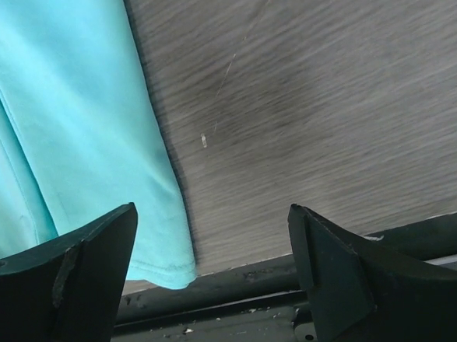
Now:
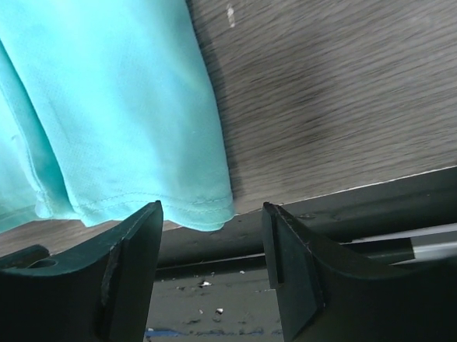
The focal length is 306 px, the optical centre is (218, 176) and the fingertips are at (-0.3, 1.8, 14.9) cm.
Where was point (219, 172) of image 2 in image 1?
[184, 245]
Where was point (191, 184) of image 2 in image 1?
[163, 255]
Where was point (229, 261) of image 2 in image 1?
[207, 310]
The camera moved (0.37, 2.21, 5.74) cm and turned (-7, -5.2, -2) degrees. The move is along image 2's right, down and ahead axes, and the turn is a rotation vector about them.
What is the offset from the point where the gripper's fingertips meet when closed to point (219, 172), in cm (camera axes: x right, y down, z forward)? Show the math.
Match in image 1: (184, 245)
Lens distortion: small
Without the rotation = (184, 245) rotated by (7, 5.2, 2) degrees = (211, 206)
Disparity in y = 206 - 172 = 34 px
Pixels from centre = 206 - 176 = 30 px
Depth = (focal length · move down - pixels from centre · move ahead) / disparity = (306 · 2.21 - 30 · 5.74) / 34 = (676.26 - 172.2) / 34 = 504.06 / 34 = 14.8 cm
Right of the camera = (x - centre x) · depth / focal length = (219 - 218) · 14.8 / 306 = 0.0 cm
Down from the camera = (y - centre y) · depth / focal length = (172 - 176) · 14.8 / 306 = -0.2 cm
Offset = (right, down, depth) - fingertips = (0.0, -0.2, 14.8) - (-0.3, 1.8, 14.9) = (0.3, -2.0, -0.1) cm
Is that point where the fingertips would close? maybe
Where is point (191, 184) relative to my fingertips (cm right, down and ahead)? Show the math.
Match in image 1: (163, 255)
Lens distortion: small
Without the rotation = (163, 255) rotated by (7, 5.2, 2) degrees = (190, 214)
Disparity in y = 214 - 184 = 30 px
Pixels from centre = 214 - 176 = 38 px
Depth = (focal length · move down - pixels from centre · move ahead) / disparity = (306 · 2.21 - 38 · 5.74) / 30 = (676.26 - 218.12) / 30 = 458.14 / 30 = 15.3 cm
Right of the camera = (x - centre x) · depth / focal length = (191 - 218) · 15.3 / 306 = -1.4 cm
Down from the camera = (y - centre y) · depth / focal length = (184 - 176) · 15.3 / 306 = 0.4 cm
Offset = (right, down, depth) - fingertips = (-1.4, 0.4, 15.3) - (-0.3, 1.8, 14.9) = (-1.1, -1.4, 0.4) cm
Is that point where the fingertips would close? maybe
